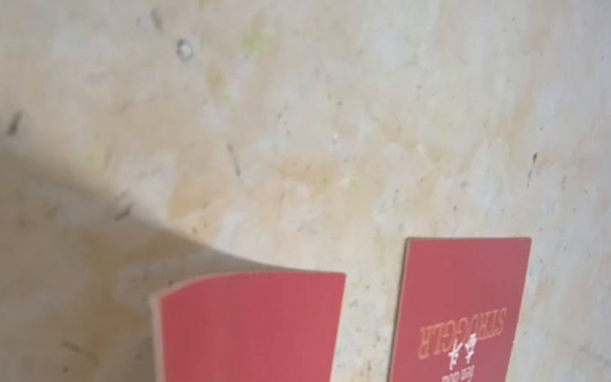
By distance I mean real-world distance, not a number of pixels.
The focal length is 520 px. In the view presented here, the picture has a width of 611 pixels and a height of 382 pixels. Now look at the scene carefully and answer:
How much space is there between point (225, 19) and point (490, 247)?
0.136 meters

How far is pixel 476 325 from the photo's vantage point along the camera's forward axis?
19.6 centimetres

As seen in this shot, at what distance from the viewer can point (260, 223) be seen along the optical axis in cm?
10.4

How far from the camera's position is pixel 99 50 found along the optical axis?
0.246 feet

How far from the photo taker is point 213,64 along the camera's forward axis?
0.303 ft

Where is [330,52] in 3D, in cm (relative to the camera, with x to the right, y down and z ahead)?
(0.4, -2.5, 11.8)

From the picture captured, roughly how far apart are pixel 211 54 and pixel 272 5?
18 millimetres

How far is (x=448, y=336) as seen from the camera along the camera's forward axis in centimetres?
18.0

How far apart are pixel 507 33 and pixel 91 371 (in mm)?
161

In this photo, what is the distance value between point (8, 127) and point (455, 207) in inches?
5.39

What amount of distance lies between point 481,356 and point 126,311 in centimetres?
16.0

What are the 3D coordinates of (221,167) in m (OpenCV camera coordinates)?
(-0.015, -0.004, 0.095)

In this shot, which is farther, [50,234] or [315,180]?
[315,180]

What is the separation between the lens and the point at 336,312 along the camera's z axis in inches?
5.00

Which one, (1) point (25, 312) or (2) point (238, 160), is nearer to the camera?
(1) point (25, 312)

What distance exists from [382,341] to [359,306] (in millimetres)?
17

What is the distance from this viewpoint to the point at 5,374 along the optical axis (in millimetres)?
63

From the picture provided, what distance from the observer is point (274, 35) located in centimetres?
10.4

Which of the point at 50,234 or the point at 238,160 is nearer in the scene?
the point at 50,234

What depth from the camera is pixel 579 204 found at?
0.277m

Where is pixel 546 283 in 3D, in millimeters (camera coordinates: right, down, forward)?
(102, 41, 255)
